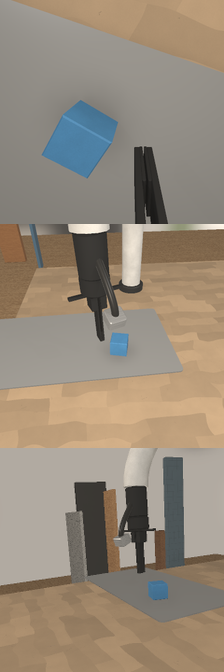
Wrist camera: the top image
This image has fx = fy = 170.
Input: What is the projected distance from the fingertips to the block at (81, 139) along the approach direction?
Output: 2.4 centimeters
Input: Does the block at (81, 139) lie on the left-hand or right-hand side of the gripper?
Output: left
